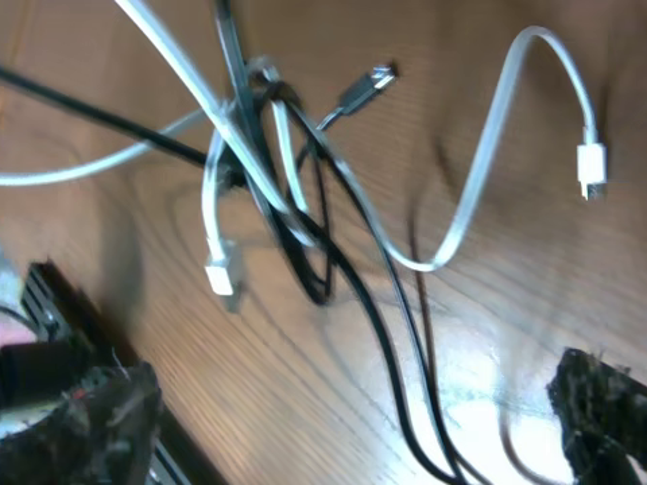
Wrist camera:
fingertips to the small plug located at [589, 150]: 16.9 cm
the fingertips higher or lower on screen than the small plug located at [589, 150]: lower
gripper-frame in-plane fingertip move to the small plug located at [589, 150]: 11.0 cm to the right / 2.7 cm up
